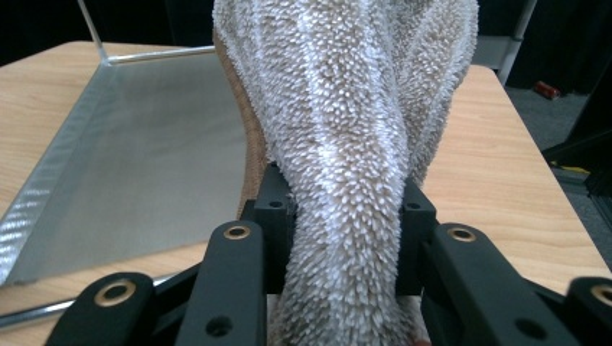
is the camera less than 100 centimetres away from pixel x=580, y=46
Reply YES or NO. NO.
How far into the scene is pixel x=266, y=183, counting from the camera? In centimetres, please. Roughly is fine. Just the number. 9
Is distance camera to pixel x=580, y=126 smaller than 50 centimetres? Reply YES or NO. NO.
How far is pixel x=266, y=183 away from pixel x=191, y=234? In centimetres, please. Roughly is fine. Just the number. 17
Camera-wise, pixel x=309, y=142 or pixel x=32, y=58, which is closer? pixel x=309, y=142
